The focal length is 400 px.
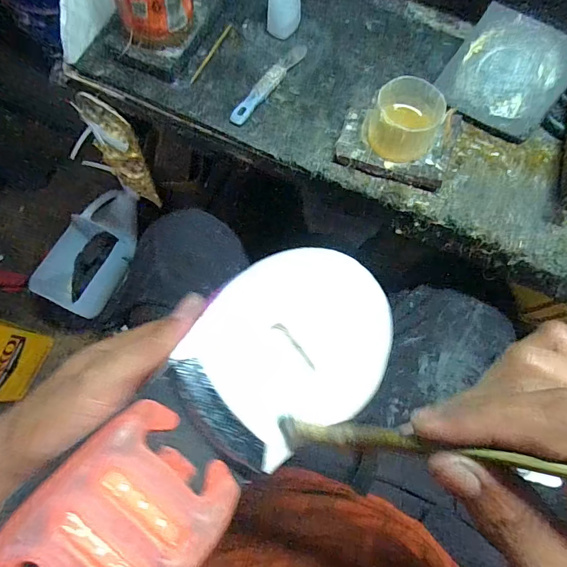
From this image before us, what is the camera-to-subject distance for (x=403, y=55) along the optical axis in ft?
1.57

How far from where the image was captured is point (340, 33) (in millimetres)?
488

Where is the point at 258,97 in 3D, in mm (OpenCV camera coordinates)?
(-27, -208, 450)

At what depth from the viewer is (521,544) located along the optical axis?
129 millimetres

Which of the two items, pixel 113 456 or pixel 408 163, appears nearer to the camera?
pixel 113 456

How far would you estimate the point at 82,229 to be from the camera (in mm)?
885

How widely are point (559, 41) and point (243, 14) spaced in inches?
14.13

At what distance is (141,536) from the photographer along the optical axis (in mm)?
169

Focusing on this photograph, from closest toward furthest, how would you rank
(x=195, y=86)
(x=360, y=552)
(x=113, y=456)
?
(x=113, y=456)
(x=360, y=552)
(x=195, y=86)

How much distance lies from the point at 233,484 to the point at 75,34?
50.9 cm

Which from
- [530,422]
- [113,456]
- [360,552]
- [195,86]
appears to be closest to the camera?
[530,422]

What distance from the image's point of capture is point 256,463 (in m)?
0.19

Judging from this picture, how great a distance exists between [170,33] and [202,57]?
0.04 metres

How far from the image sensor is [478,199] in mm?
417

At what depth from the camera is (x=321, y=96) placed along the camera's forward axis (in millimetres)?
463

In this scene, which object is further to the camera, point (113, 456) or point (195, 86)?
point (195, 86)

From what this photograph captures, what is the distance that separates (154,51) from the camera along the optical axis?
1.491 feet

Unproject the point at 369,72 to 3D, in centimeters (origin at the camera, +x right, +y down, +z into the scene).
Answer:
(10.2, -25.0, 47.3)

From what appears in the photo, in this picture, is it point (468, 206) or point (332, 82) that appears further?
point (332, 82)

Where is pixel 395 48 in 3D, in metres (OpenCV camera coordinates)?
(0.136, -0.286, 0.483)

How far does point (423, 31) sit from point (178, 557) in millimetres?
570

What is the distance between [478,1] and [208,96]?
13.85 inches

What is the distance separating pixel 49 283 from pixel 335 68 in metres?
0.72
